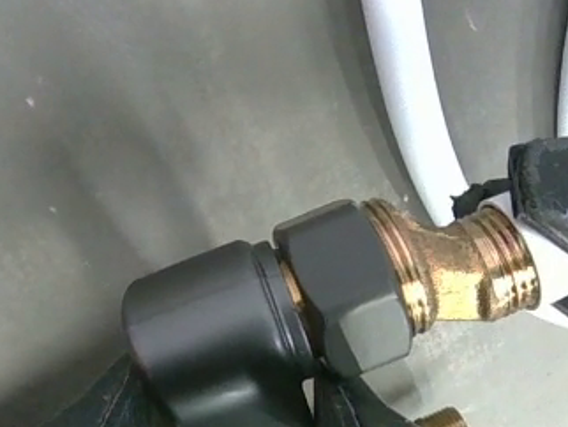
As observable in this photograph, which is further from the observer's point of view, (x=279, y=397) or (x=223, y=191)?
(x=223, y=191)

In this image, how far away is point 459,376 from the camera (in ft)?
0.907

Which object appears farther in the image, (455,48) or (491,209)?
(455,48)

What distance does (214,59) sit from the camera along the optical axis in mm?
174

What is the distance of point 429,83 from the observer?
0.193 meters

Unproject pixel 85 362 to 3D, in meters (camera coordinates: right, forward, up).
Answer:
(-0.058, 0.195, -0.043)

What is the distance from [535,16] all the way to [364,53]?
5.7cm

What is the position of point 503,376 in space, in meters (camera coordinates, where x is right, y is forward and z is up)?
(0.092, 0.290, -0.069)

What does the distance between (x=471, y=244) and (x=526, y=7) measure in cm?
11.0

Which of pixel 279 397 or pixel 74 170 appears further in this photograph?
pixel 74 170

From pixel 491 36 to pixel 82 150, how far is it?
121 mm

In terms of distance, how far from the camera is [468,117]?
218 mm

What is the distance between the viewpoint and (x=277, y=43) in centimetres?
18.0

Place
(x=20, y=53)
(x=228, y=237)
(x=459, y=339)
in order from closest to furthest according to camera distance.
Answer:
(x=20, y=53), (x=228, y=237), (x=459, y=339)

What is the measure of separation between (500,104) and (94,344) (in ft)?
0.470

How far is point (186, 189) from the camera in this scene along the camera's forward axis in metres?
0.186

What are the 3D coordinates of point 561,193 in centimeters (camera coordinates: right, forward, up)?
(4.6, 12.0, 0.3)

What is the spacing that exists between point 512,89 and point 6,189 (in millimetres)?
152

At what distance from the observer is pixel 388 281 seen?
0.120 metres

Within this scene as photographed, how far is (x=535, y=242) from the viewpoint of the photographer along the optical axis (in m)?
0.127

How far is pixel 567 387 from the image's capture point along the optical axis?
316 mm

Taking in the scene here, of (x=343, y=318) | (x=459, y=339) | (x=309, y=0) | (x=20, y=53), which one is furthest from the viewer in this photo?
(x=459, y=339)

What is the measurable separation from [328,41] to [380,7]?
1.6 centimetres
